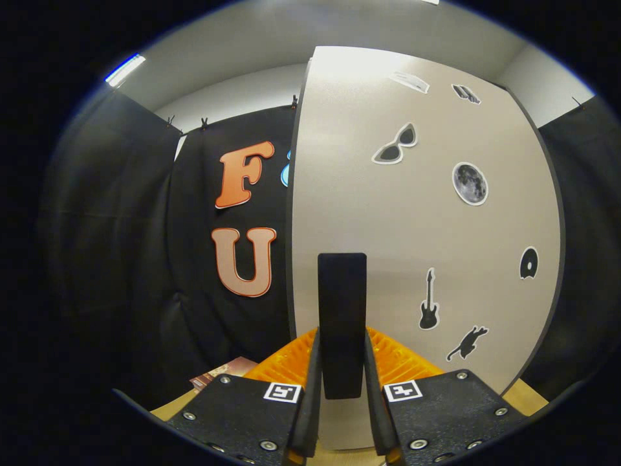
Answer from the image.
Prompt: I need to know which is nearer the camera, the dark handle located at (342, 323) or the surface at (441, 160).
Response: the dark handle located at (342, 323)

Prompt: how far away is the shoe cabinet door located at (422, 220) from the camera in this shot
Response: 0.169 m

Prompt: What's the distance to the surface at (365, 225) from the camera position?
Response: 0.177 m

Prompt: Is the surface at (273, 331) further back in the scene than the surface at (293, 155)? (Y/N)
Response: Y

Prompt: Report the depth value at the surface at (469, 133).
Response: 0.164 m

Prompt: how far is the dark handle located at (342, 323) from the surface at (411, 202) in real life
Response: 0.130 m

